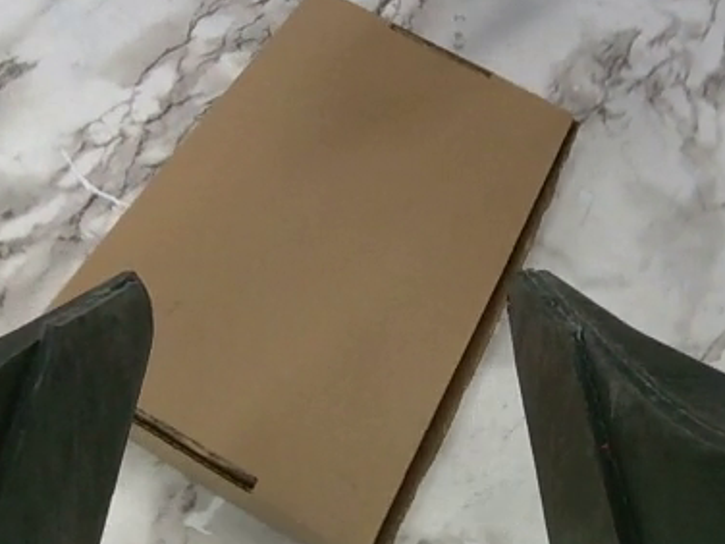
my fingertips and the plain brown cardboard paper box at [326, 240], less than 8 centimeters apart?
no

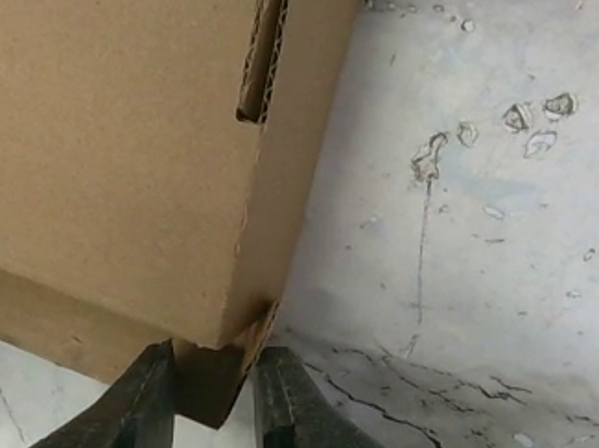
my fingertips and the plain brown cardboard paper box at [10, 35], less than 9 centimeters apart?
yes

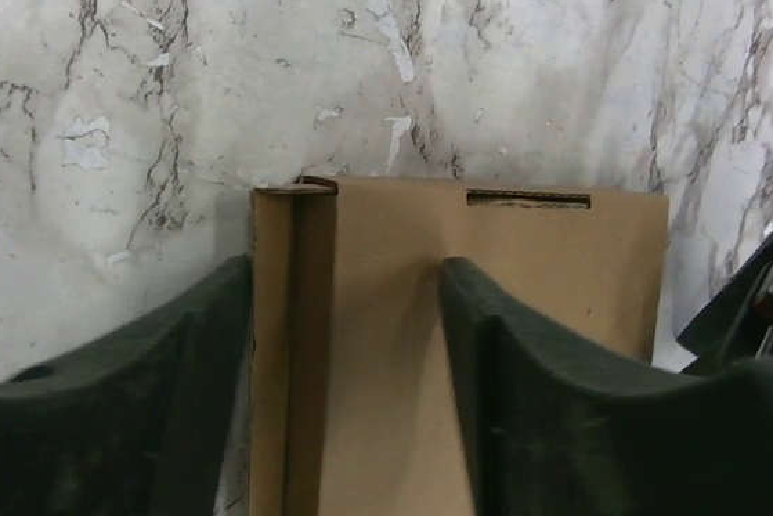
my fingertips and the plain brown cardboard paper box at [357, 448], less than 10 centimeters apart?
yes

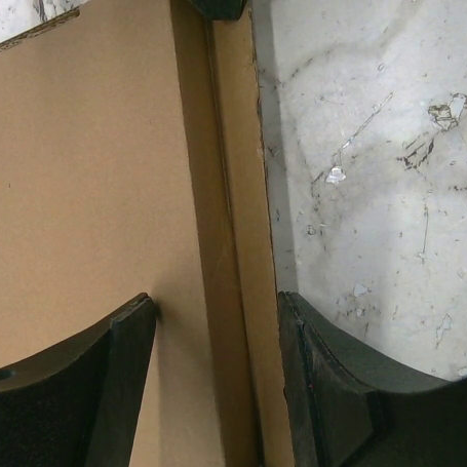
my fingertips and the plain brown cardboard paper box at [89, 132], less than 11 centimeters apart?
yes

